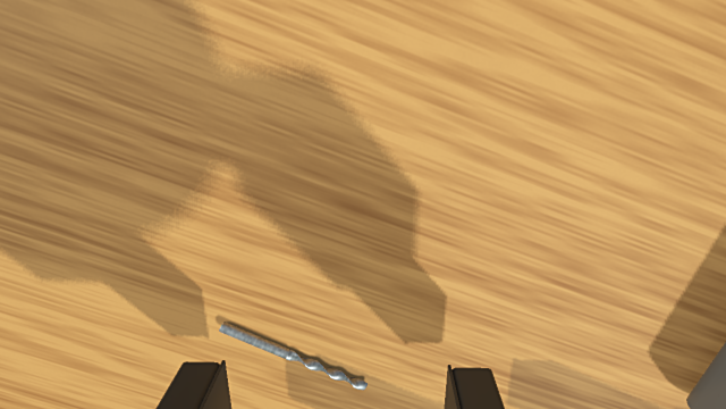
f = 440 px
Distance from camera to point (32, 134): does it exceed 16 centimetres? No.
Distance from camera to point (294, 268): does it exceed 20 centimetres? No.
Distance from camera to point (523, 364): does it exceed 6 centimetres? Yes.
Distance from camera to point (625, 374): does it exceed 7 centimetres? Yes.
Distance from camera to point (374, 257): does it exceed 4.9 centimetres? Yes.
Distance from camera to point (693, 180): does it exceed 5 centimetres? Yes.
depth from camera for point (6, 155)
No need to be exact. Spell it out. Twelve centimetres.
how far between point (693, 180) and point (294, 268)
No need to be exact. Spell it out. Eleven centimetres.
